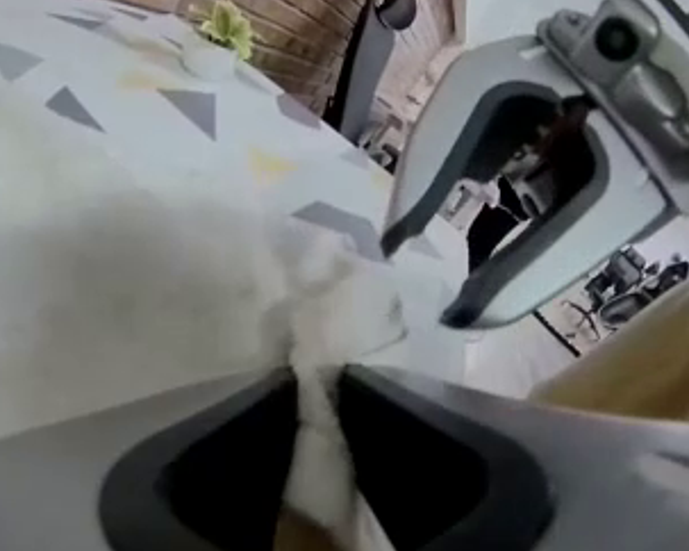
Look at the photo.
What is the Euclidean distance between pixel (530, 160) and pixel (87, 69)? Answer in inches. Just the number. 12.4
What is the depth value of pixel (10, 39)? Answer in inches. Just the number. 5.8
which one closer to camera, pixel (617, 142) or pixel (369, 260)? pixel (617, 142)
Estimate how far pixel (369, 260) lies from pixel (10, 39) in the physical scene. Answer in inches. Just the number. 13.2
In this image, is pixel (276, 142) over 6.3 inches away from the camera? Yes.
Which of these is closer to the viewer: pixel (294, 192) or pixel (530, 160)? pixel (530, 160)
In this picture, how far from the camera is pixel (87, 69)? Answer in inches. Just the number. 7.5
